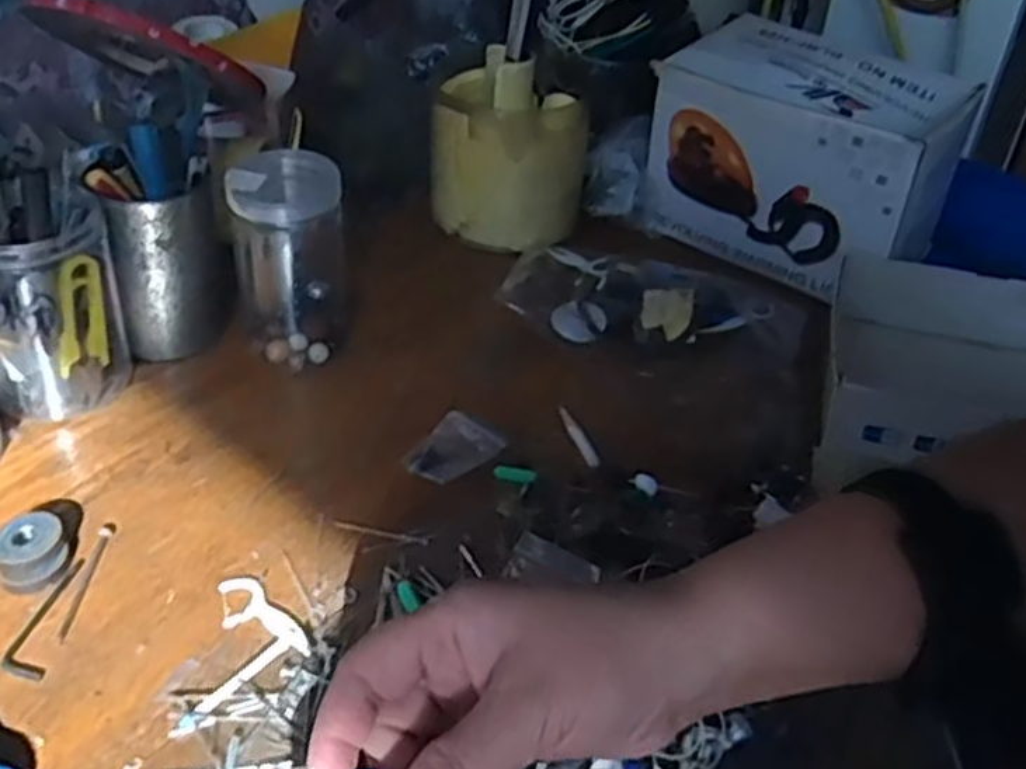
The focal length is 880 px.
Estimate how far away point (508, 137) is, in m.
0.635
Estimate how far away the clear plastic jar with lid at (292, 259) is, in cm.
53.8
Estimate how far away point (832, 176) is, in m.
0.611
